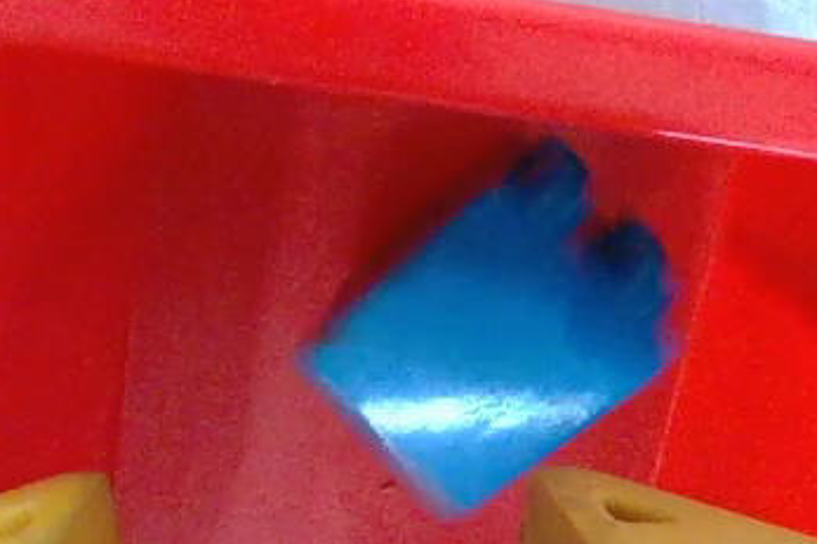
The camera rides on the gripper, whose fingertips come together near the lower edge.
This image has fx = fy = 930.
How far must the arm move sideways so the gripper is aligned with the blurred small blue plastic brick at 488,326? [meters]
Right by 0.023 meters
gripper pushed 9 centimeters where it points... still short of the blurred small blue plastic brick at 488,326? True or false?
False
